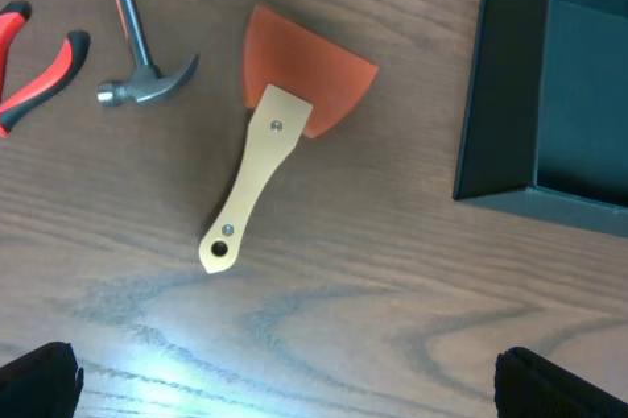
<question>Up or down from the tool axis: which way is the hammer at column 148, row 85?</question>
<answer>Up</answer>
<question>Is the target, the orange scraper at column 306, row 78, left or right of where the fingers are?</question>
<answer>Right</answer>
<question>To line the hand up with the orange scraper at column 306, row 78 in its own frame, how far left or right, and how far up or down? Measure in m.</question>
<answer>Right 0.013 meters, up 0.029 meters</answer>
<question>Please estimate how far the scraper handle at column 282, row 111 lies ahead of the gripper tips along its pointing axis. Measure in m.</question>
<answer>0.214 meters</answer>
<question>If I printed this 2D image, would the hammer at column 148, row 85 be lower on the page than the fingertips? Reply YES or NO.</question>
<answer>NO</answer>
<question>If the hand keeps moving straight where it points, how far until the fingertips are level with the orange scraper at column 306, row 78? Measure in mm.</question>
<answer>236 millimeters</answer>
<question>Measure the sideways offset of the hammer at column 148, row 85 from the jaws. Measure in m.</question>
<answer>Left 0.090 meters</answer>
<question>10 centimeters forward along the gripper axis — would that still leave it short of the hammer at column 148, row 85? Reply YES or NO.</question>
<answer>YES</answer>
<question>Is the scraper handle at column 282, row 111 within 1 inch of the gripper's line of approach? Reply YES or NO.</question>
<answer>YES</answer>
